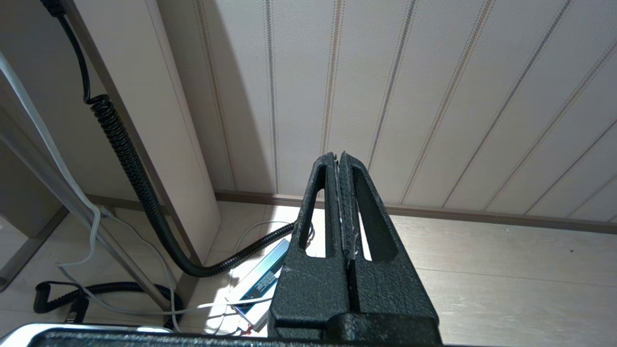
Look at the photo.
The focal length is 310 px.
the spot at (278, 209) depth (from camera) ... 96.9 centimeters
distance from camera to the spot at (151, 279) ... 81.1 centimeters
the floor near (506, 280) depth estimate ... 80.7 centimeters
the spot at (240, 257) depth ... 82.7 centimeters
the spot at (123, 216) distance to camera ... 94.1 centimeters
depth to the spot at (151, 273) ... 82.4 centimeters
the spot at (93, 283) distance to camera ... 79.0 centimeters
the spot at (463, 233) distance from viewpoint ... 89.4 centimeters
